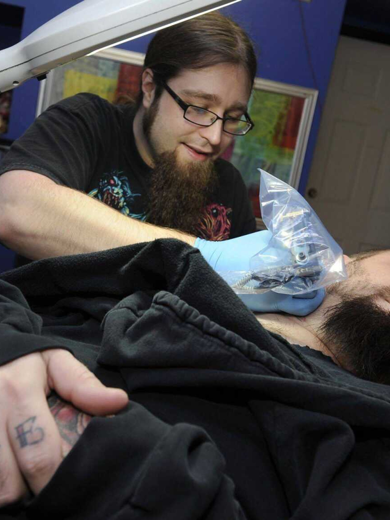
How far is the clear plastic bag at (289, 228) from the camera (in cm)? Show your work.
Edge pixels: (261, 169), (261, 293)
Physical size ≈ 20.3 cm
Size in the image = 293 − 169 = 124 px
Focal length ≈ 590 px
Depth = focal length × physical size / size in the image = 590 × 20.3 / 124 = 96.6 cm
